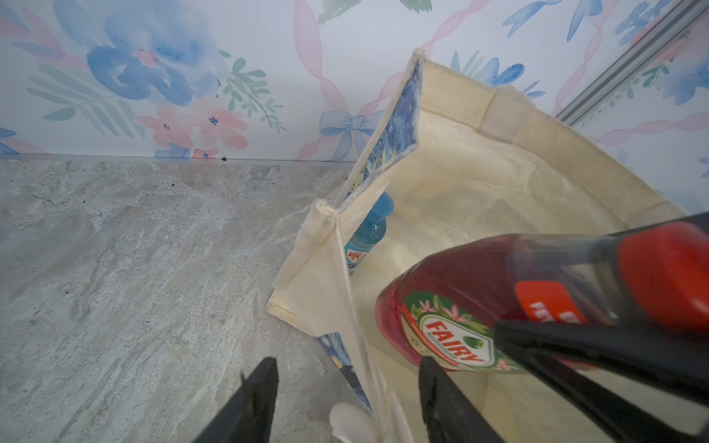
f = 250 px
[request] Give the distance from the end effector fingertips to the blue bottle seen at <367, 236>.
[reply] 19.0 centimetres.
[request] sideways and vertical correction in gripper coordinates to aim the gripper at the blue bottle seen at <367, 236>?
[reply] 2.1 centimetres to the right; 4.8 centimetres down.
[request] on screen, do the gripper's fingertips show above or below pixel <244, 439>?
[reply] Above.
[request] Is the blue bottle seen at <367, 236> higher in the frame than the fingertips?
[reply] Yes.
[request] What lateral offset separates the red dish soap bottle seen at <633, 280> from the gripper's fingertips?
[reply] 9.3 centimetres to the right.
